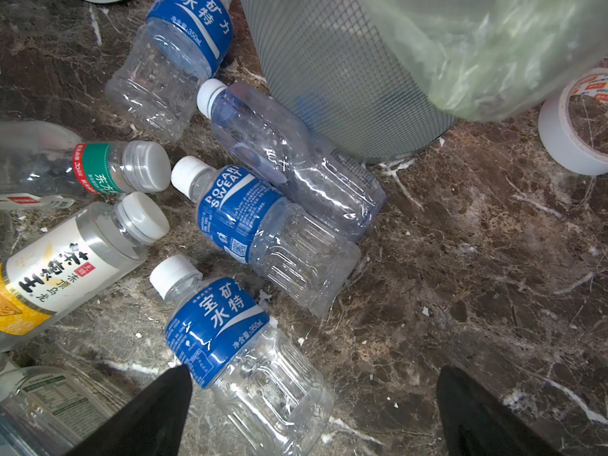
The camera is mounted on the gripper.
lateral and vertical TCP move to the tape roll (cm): right 29 / up 10
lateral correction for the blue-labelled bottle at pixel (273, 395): left
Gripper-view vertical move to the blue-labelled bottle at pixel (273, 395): down
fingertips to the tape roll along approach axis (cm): 22
